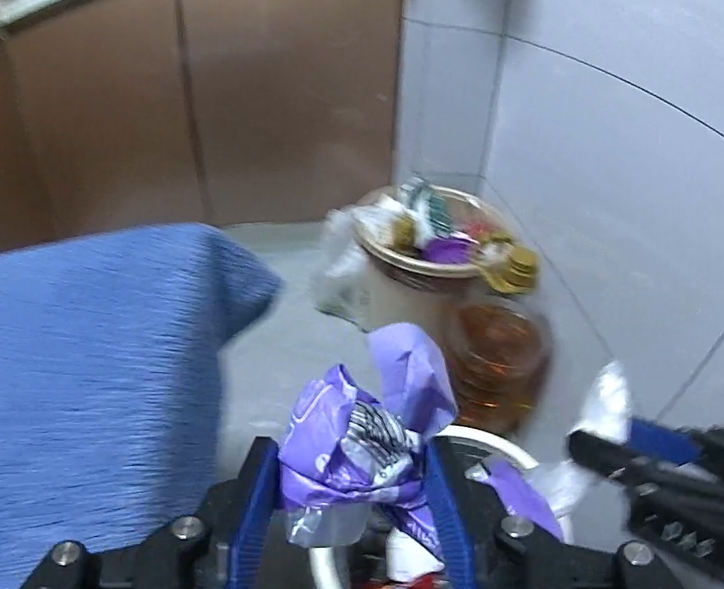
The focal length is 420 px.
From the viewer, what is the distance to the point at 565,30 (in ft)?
1.504

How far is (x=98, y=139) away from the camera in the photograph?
79.4cm

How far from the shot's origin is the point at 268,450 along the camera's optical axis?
0.103 metres

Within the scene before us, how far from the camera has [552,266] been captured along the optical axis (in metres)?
0.596

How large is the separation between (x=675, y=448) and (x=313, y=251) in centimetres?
100.8

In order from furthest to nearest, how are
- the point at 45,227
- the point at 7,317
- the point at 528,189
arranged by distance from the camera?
the point at 45,227 > the point at 528,189 > the point at 7,317

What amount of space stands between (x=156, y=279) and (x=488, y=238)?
448 millimetres

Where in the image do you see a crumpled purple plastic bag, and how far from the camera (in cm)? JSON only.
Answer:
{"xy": [351, 431], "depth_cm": 10.4}

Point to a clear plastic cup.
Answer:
(326, 525)

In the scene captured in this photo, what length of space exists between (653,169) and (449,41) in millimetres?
445

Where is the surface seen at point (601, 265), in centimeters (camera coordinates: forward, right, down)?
(47.4, 30.5, -4.3)

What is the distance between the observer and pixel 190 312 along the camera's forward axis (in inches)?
10.15

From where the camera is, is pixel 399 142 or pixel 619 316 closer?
pixel 619 316

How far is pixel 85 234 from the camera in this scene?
942 mm

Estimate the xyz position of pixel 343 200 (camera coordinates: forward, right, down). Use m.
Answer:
(1.024, -0.044, -0.233)

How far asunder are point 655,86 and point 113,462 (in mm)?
556

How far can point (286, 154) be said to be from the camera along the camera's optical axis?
921mm

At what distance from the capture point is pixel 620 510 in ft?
1.336

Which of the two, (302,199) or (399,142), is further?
(302,199)
